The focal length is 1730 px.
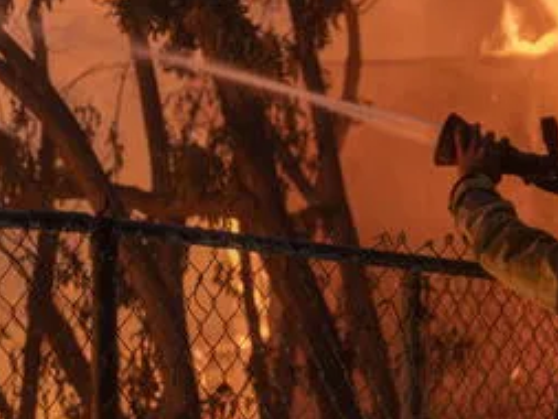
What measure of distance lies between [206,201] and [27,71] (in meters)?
1.65

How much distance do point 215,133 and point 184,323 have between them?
1.92 m

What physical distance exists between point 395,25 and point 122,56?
1284cm

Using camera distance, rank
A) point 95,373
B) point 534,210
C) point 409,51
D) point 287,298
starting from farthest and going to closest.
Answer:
point 409,51 → point 534,210 → point 287,298 → point 95,373

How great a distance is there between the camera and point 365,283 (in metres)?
13.8

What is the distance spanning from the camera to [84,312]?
13.9m

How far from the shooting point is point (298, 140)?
1467 cm

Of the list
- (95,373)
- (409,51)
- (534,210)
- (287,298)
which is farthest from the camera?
(409,51)

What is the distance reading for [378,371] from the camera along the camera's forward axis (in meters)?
13.0

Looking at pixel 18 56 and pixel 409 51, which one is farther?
pixel 409 51

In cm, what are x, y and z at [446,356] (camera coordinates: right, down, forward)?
(138, 121, 1418)

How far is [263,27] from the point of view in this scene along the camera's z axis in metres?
13.6

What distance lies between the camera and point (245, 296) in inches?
523

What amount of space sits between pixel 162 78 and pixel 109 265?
1110cm

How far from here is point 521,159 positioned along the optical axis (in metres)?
4.06

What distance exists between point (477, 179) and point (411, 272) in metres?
0.67

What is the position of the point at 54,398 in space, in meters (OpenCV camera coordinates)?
(-2.03, 1.71, 15.89)

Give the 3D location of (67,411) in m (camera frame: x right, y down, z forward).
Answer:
(-1.72, 1.65, 14.30)

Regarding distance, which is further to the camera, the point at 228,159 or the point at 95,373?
the point at 228,159

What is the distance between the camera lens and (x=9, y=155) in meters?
14.4

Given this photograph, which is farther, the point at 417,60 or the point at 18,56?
the point at 417,60

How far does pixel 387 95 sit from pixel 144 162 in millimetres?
3746

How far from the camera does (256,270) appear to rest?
15.2 metres
